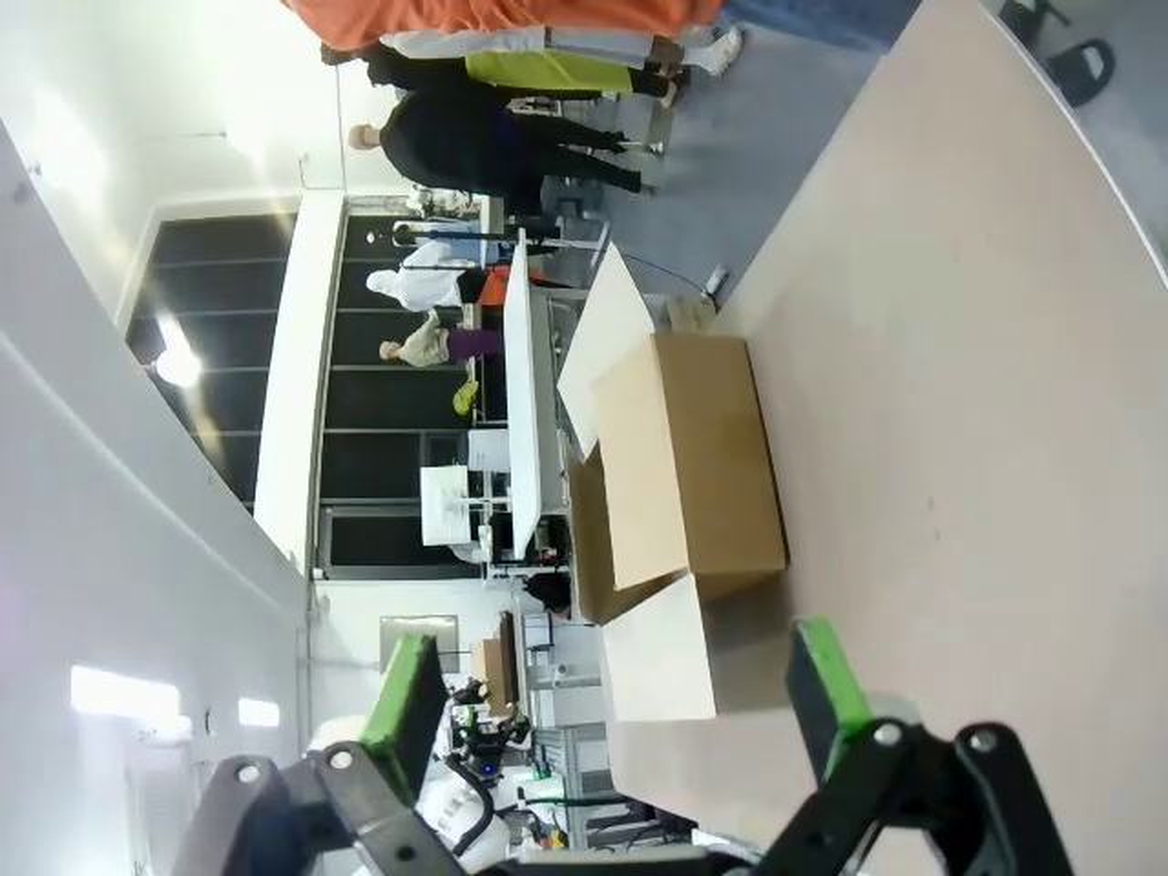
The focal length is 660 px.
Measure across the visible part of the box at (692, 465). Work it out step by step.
Real size ≈ 17.5 cm
Endpoints: (604, 476), (769, 457)
Size in pixels = √((769 − 604)² + (476 − 457)²) = 166 px
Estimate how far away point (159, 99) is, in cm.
397.6
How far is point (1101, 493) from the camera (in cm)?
27.3
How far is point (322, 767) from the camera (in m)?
0.093
